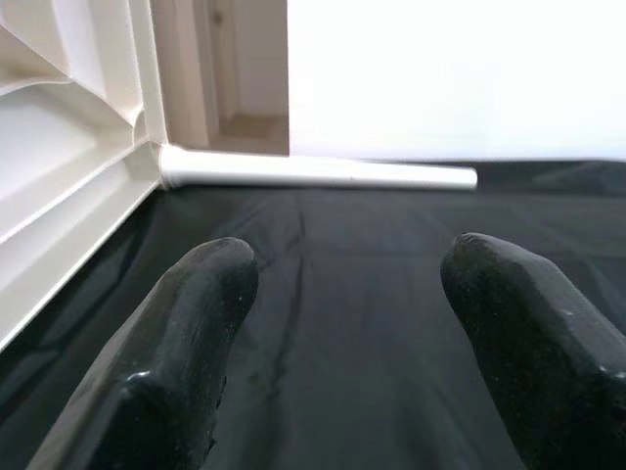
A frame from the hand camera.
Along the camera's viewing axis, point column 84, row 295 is 26.3 centimeters out.
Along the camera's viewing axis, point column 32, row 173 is 24.0 centimeters out.
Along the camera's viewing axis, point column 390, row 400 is 20.6 centimeters out.
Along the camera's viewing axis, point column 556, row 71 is 56.0 centimeters out.
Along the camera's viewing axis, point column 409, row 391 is 21.3 centimeters out.
